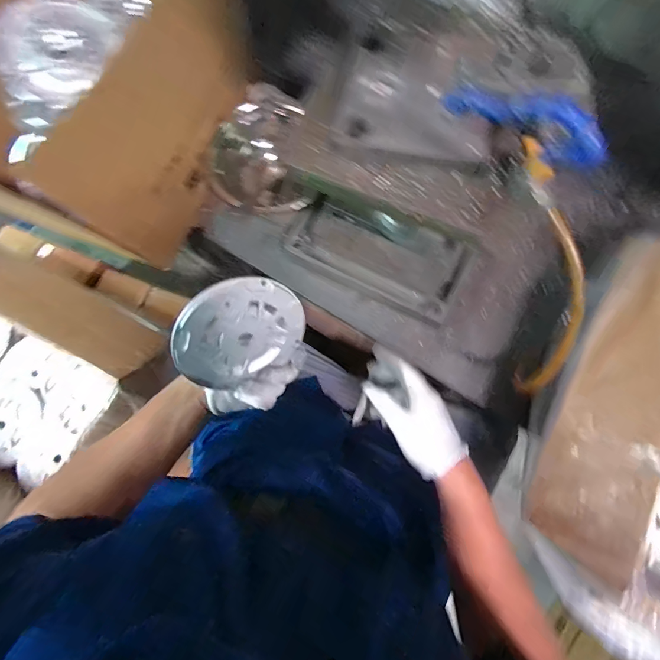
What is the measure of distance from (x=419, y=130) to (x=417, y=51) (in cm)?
7.8

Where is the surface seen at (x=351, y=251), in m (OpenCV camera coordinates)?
(0.043, -0.142, 0.666)

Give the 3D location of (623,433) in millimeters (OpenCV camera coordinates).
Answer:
(341, 118, 416)

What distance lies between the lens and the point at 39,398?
2.426 ft

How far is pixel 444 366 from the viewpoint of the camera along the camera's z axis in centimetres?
65.3

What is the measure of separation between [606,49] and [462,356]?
836mm

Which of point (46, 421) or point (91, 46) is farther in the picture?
point (46, 421)

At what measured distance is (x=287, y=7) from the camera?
74.2cm

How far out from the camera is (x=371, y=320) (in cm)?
68.6

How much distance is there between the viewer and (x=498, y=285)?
0.674 m

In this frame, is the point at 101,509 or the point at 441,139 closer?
the point at 441,139

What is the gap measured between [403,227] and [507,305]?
244 millimetres

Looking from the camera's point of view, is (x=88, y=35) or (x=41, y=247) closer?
(x=88, y=35)

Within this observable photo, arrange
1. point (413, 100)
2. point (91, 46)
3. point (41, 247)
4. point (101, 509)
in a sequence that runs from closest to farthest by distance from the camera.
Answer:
point (413, 100)
point (101, 509)
point (91, 46)
point (41, 247)

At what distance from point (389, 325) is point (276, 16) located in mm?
675

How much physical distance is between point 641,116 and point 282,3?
0.816m

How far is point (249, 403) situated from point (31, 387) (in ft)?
1.666

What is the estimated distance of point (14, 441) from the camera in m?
0.716

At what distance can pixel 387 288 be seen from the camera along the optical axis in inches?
25.77

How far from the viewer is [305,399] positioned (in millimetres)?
606

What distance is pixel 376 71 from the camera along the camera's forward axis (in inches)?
14.78

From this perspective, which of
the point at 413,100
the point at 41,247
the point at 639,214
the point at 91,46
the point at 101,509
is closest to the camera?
the point at 413,100

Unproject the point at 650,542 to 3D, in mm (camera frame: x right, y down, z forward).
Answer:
(413, 271, 468)
